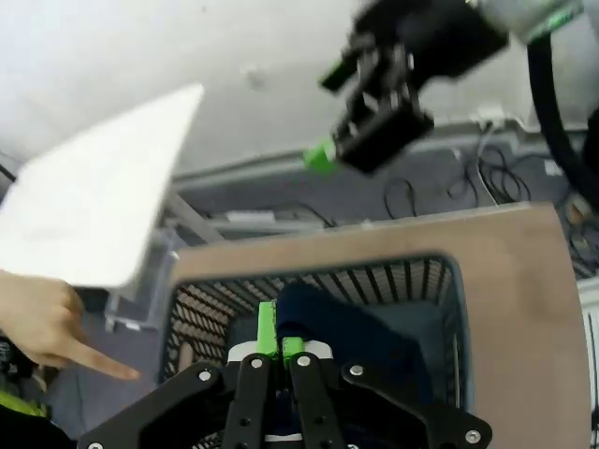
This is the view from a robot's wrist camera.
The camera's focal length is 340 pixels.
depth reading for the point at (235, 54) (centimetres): 117.9
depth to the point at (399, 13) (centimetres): 17.5
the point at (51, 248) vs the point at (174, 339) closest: point at (174, 339)
